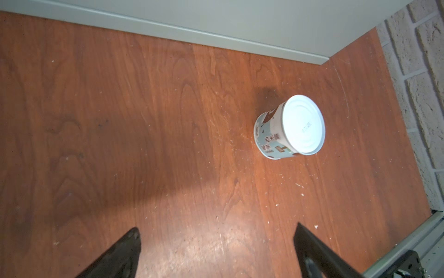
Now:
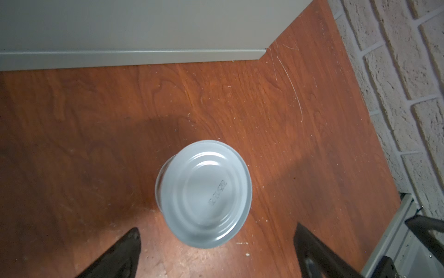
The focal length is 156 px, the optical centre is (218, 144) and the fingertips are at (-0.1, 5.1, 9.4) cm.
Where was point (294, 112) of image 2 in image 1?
[342, 109]
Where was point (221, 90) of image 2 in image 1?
[294, 80]
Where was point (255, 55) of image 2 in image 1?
[319, 61]
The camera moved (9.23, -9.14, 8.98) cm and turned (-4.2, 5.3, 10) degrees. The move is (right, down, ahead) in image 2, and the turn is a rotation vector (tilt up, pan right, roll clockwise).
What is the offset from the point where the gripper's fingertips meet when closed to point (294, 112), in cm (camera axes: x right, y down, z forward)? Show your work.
In image 1: (342, 109)
Lens distortion: small
Without the rotation = (342, 109) rotated by (4.2, -5.3, -10) degrees = (314, 80)
Parallax in y = 80 - 112 = -32 px
Pixels from centre = 80 - 144 = -64 px
Depth = (focal length * move down - pixels from centre * move ahead) / parallax = (156 * (-9.14) - (-64) * 8.98) / (-32) = (-1425.84 - (-574.72)) / (-32) = -851.12 / (-32) = 26.6 cm
Right of the camera ~ 13.0 cm
Down from the camera ~ -5.1 cm
From the fingertips = (right, down, depth) - fingertips = (13.0, -5.1, 26.6) - (-0.1, 5.1, 9.4) = (13.1, -10.2, 17.2) cm
Is that point where the fingertips would close? no
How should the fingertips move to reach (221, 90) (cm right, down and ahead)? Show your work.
In image 1: (294, 80)
Lens distortion: small
Without the rotation = (294, 80) rotated by (4.2, -5.3, -10) degrees = (266, 58)
Parallax in x = 266 - 221 = 45 px
Pixels from centre = 266 - 218 = 48 px
Depth = (focal length * move right - pixels from centre * move ahead) / parallax = (156 * 9.23 - 48 * 8.98) / 45 = (1439.88 - 431.04) / 45 = 1008.84 / 45 = 22.4 cm
Right of the camera ~ 0.4 cm
Down from the camera ~ -7.3 cm
From the fingertips = (right, down, depth) - fingertips = (0.4, -7.3, 22.4) - (-0.1, 5.1, 9.4) = (0.5, -12.4, 13.0) cm
Is that point where the fingertips would close? no
